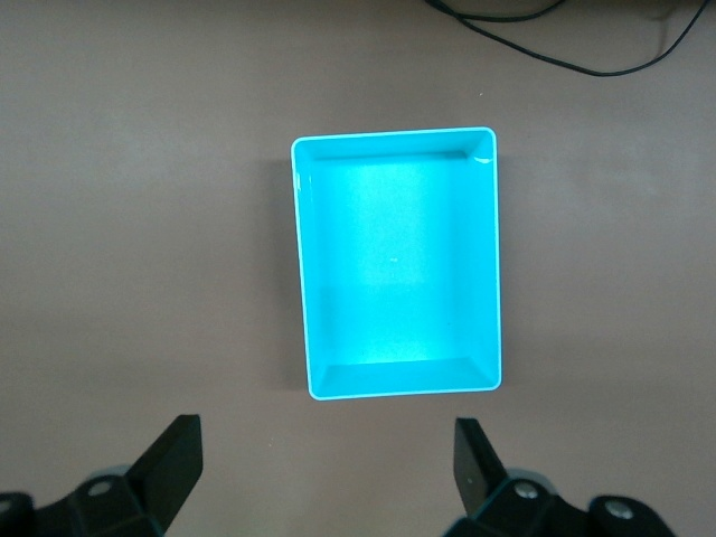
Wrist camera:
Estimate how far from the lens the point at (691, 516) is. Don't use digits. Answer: sixty-seven centimetres
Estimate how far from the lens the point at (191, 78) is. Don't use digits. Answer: fifty-nine centimetres
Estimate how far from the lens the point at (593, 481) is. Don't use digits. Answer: sixty-six centimetres
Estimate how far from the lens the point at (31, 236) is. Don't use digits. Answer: sixty-two centimetres
